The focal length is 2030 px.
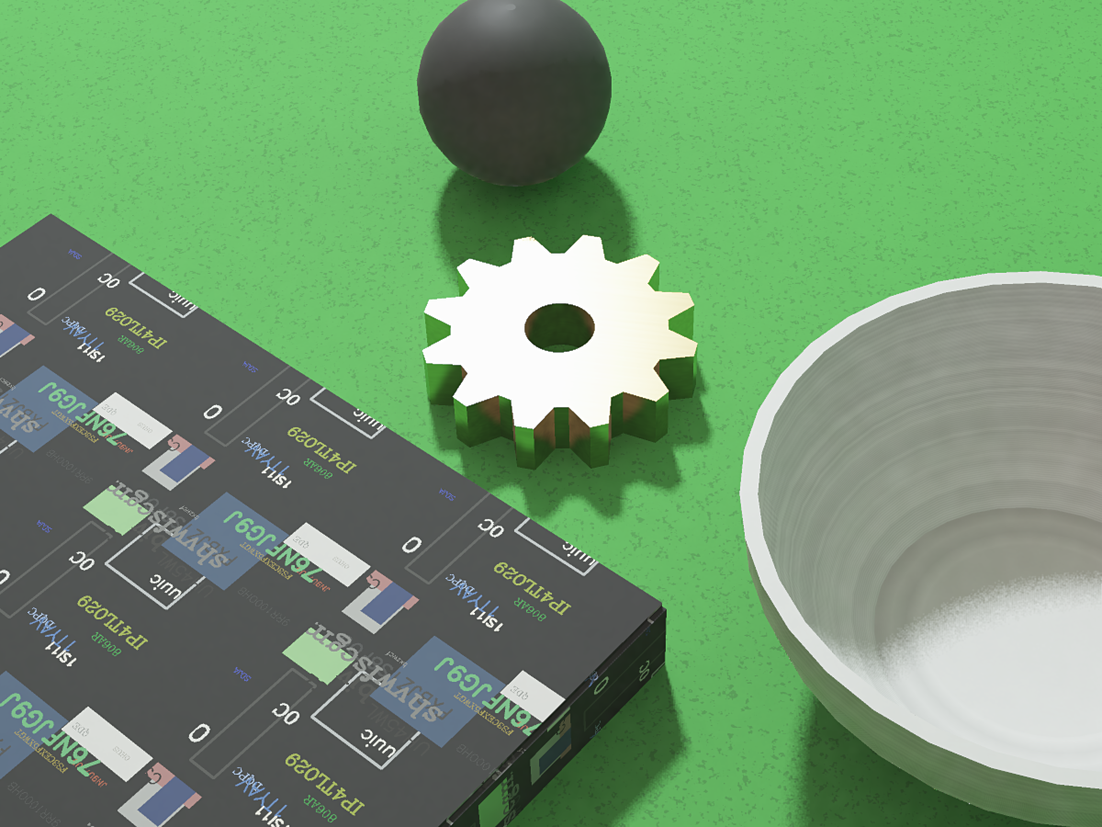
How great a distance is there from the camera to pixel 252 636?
0.351 metres

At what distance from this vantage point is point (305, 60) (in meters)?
0.491

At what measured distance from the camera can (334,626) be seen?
352mm

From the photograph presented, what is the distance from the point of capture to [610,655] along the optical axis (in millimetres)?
347

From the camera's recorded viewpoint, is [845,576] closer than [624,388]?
Yes

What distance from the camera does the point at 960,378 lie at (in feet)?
1.251

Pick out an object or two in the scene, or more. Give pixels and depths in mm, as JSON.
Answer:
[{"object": "gear", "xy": [567, 388], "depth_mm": 397}]

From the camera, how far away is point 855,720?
31.7cm

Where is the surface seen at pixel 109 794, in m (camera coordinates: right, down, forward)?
(-0.072, 0.062, 0.330)

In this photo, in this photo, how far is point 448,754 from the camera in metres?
0.334

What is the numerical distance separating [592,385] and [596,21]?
5.34 inches

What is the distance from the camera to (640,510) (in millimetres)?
391

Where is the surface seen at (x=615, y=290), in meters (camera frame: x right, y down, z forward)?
(0.013, -0.025, 0.415)

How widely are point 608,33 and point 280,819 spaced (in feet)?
0.780

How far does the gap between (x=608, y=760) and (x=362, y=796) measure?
0.154 feet

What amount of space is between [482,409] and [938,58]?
0.529ft

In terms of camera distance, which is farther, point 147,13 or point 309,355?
point 147,13

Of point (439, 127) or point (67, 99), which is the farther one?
point (67, 99)
